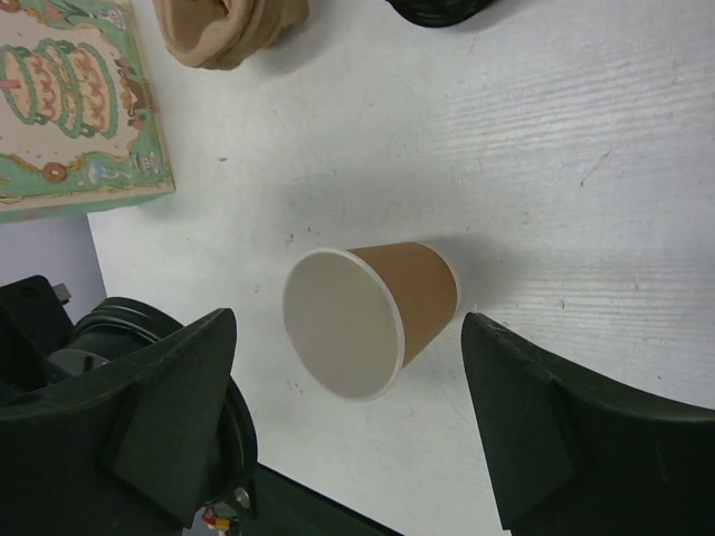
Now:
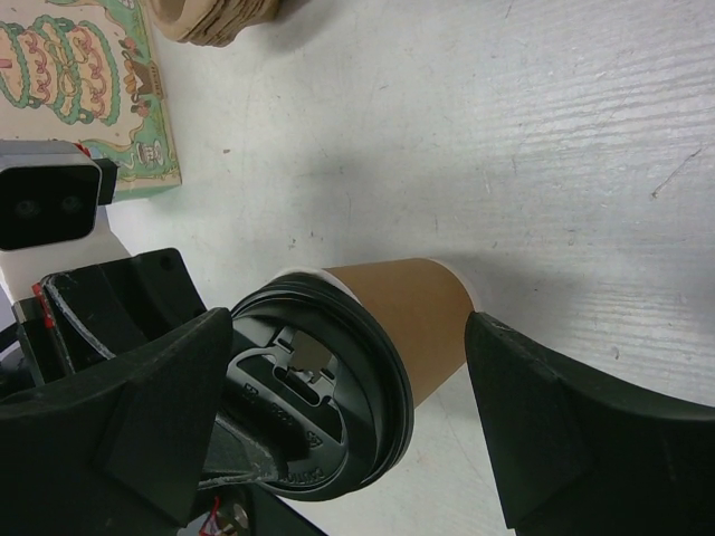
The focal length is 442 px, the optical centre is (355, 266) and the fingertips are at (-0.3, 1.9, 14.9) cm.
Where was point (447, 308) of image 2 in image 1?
[433, 281]
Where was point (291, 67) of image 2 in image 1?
[286, 87]
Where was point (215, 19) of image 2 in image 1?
[228, 49]
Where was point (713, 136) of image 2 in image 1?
[617, 141]
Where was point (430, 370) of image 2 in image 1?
[419, 331]
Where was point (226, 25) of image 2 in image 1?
[236, 54]
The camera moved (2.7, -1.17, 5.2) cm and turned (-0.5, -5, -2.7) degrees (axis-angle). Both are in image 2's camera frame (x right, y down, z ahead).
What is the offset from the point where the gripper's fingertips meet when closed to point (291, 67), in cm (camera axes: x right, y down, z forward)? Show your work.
Match in image 1: (286, 87)
Lens distortion: small
Without the rotation = (286, 87) rotated by (0.5, 5, 2.7) degrees = (333, 82)
Parallax in x = 333 - 291 = 42 px
Pixels from centre = 333 - 355 = -22 px
Depth = (focal length · move right - pixels from centre · move ahead) / parallax = (442 · 2.7 - (-22) · 5.2) / 42 = (1193.4 - (-114.4)) / 42 = 1307.8 / 42 = 31.1 cm
Right of the camera = (x - centre x) · depth / focal length = (291 - 355) · 31.1 / 442 = -4.5 cm
Down from the camera = (y - centre y) · depth / focal length = (67 - 266) · 31.1 / 442 = -14.0 cm
From the fingertips = (right, down, depth) - fingertips = (-4.5, -14.0, 31.1) - (-0.3, 1.9, 14.9) = (-4.2, -15.9, 16.2) cm
Between the fingers? no
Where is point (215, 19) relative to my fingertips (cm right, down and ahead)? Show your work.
Match in image 1: (228, 49)
Lens distortion: small
Without the rotation = (228, 49) rotated by (0.5, 5, 2.7) degrees = (279, 44)
Parallax in x = 279 - 215 = 64 px
Pixels from centre = 279 - 355 = -76 px
Depth = (focal length · move right - pixels from centre · move ahead) / parallax = (442 · 2.7 - (-76) · 5.2) / 64 = (1193.4 - (-395.2)) / 64 = 1588.6 / 64 = 24.8 cm
Right of the camera ≈ -7.9 cm
Down from the camera ≈ -14.1 cm
From the fingertips = (right, down, depth) - fingertips = (-7.9, -14.1, 24.8) - (-0.3, 1.9, 14.9) = (-7.6, -16.0, 9.9) cm
Between the fingers? no
